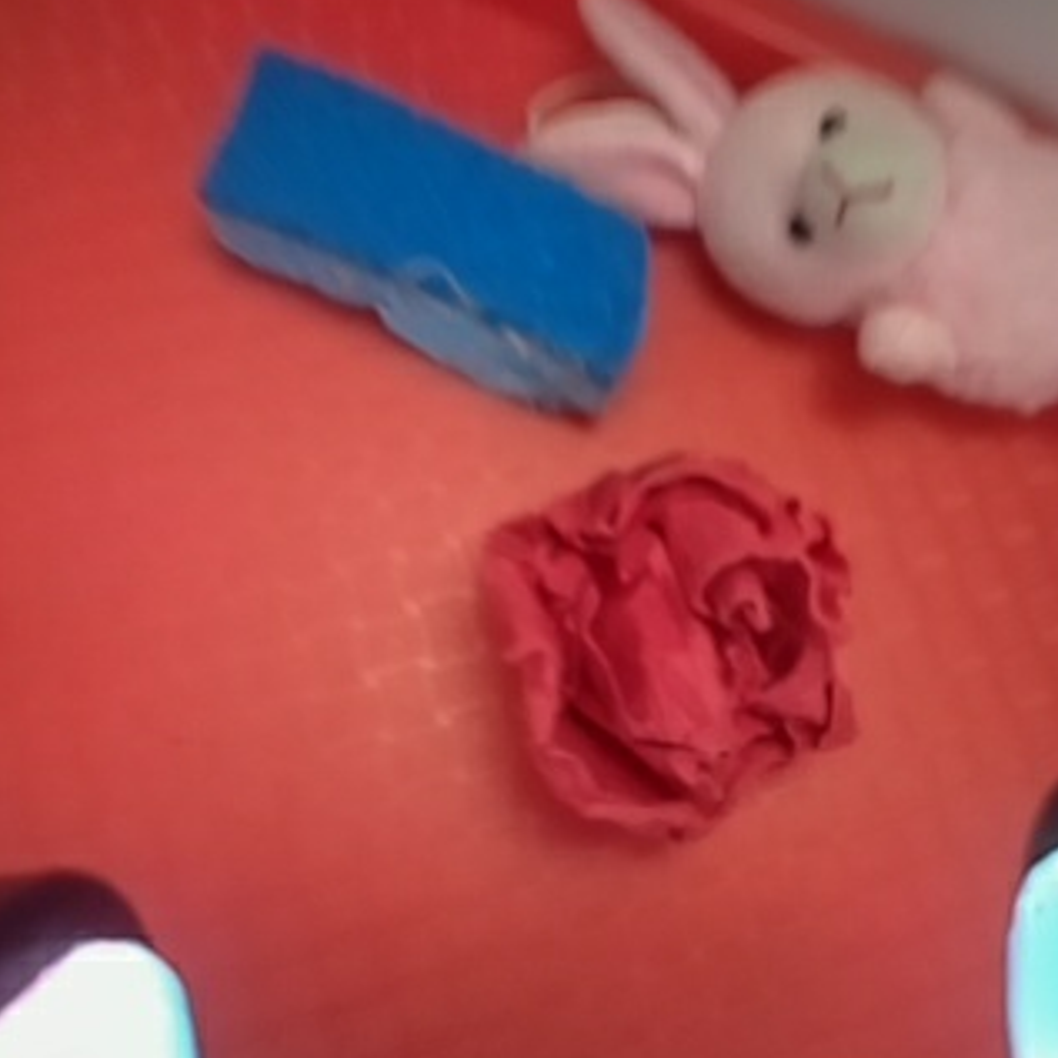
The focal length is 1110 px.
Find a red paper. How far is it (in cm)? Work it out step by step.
Pixel: (672, 599)
Opposite edges: (637, 473), (730, 804)
Apparent size = √((730 − 637)² + (804 − 473)²) = 344 px
True size ≈ 3.8 cm
Depth = focal length × true size ÷ apparent size = 1110 × 3.8 ÷ 344 = 12.3 cm
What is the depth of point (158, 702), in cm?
15.0
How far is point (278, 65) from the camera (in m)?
0.16
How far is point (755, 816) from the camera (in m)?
0.16
